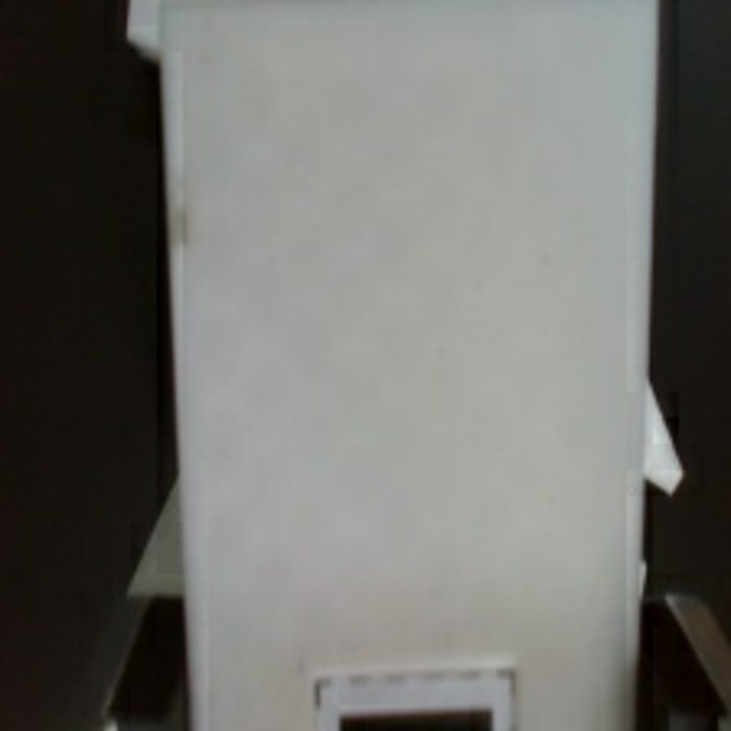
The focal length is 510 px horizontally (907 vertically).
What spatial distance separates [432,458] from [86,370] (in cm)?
19.3

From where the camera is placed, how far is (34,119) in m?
0.20

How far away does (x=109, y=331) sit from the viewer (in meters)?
0.21

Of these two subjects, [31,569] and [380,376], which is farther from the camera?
[31,569]

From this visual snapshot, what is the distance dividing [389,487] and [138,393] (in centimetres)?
18.2

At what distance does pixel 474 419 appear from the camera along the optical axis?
0.06 metres

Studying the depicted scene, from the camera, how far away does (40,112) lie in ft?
0.65

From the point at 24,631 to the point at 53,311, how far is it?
0.08 meters

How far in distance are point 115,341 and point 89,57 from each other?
0.06 meters

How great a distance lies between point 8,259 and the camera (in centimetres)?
20.2

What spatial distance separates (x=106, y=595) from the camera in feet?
0.73

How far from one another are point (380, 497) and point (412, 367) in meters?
0.01

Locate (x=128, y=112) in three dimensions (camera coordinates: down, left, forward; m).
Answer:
(-0.055, 0.095, 0.204)

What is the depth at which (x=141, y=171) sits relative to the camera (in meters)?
0.21

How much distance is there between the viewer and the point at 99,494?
0.713ft

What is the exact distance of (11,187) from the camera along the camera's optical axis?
20.0 cm

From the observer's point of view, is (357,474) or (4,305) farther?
(4,305)

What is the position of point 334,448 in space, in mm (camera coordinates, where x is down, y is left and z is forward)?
(6, 4, 63)

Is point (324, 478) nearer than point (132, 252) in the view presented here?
Yes

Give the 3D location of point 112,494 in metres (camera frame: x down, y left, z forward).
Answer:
(0.032, 0.109, 0.218)

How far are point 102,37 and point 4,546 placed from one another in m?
0.12
